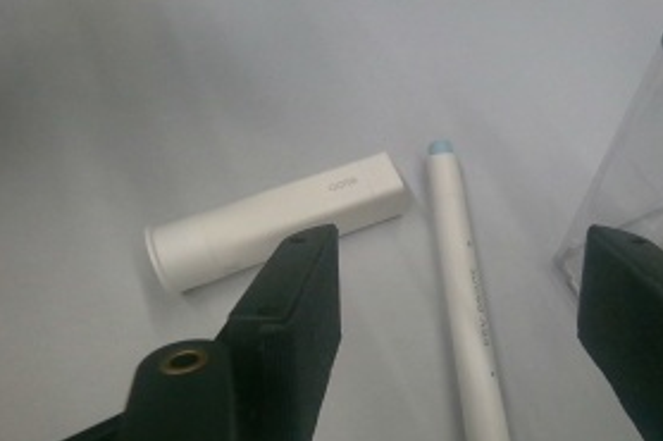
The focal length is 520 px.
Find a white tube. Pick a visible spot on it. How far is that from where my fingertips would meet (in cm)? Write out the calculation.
Where the fingertips would meet: at (446, 261), depth ≈ 11.2 cm
White tube: at (275, 218), depth ≈ 17.9 cm
Forward = object depth − fingertip depth = 17.9 − 11.2 = 6.7 cm
Right of the fingertips ≈ -5.4 cm
Down from the fingertips ≈ -1.1 cm
Straight-line distance = √(forward² + right² + down²) = √(6.7² + (-5.4)² + (-1.1)²) = 8.7 cm
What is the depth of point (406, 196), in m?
0.195
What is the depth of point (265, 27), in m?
0.260
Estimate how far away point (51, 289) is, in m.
0.188
